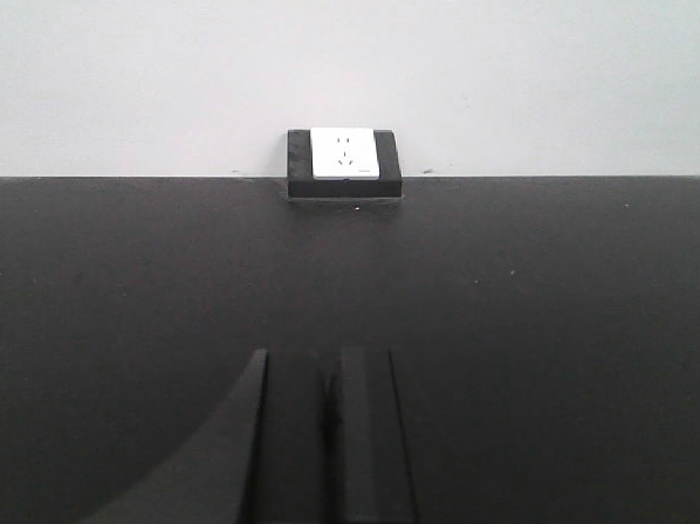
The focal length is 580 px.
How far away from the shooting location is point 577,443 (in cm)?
36.0

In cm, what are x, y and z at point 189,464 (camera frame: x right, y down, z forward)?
(-2.3, 2.9, 8.3)

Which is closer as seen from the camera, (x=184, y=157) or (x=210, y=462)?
(x=210, y=462)

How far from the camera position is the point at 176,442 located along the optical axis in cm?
34.3

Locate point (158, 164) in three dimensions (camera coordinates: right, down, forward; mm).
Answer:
(-265, -135, 787)

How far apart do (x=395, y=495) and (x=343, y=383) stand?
1.02 inches

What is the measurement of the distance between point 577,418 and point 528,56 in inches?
22.17

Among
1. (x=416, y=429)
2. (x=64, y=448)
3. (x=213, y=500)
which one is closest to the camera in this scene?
(x=213, y=500)

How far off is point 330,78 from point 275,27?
9.6 centimetres

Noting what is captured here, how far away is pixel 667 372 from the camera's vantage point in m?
0.433

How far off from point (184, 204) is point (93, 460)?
0.422 meters

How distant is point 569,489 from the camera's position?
32.7 cm

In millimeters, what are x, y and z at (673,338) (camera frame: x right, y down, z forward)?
(257, 61, 476)

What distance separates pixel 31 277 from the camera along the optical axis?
0.516 metres

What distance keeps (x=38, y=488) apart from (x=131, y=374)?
0.101 meters

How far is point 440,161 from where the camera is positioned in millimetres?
842

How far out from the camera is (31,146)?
2.470ft

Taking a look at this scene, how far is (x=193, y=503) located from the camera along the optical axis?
7.4 cm

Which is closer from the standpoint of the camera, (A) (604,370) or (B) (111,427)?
(B) (111,427)

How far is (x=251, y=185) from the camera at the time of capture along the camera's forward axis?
2.551 ft

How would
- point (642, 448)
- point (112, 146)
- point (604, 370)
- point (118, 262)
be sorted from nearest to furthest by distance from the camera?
1. point (642, 448)
2. point (604, 370)
3. point (118, 262)
4. point (112, 146)

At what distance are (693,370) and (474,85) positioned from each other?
0.489 metres

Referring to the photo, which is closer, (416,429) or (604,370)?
(416,429)
